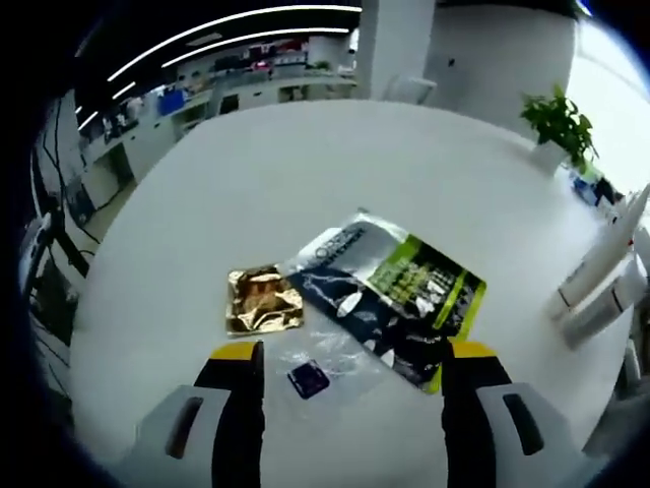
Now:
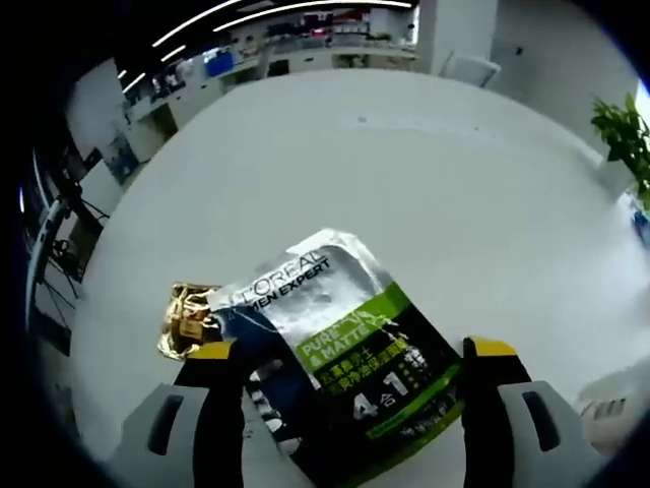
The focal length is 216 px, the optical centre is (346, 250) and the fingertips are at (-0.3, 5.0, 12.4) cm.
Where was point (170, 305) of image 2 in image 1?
[228, 290]
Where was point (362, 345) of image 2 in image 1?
[407, 268]
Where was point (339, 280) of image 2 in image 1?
[375, 238]
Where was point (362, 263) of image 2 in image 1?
[385, 228]
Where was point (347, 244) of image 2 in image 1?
[370, 219]
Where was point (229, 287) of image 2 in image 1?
[287, 262]
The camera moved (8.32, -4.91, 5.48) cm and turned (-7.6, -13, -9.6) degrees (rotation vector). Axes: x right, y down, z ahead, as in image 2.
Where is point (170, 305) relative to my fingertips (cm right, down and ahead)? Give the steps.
In image 1: (228, 290)
Lens distortion: too large to triangulate
Estimated depth ~ 13.1 cm
Right of the camera ~ -14.8 cm
Down from the camera ~ 4.6 cm
Offset = (right, down, depth) - fingertips = (-14.8, 4.6, 13.1) - (-0.3, 5.0, 12.4) = (-14.5, -0.4, 0.7) cm
Between the fingers? no
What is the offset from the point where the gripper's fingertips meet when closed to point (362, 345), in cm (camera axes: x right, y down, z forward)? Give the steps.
In image 1: (407, 268)
Lens distortion: small
Without the rotation = (407, 268) rotated by (7.6, 13, 9.6) degrees = (462, 255)
Disparity in x = 462 - 362 = 100 px
Pixels from centre = 462 - 346 = 116 px
Depth = (focal length * move right - pixels from centre * move ahead) / disparity = (216 * 8.32 - 116 * 5.48) / 100 = (1797.12 - 635.68) / 100 = 1161.44 / 100 = 11.6 cm
Right of the camera ~ 1.0 cm
Down from the camera ~ 5.5 cm
Offset = (right, down, depth) - fingertips = (1.0, 5.5, 11.6) - (-0.3, 5.0, 12.4) = (1.3, 0.5, -0.8) cm
Between the fingers? yes
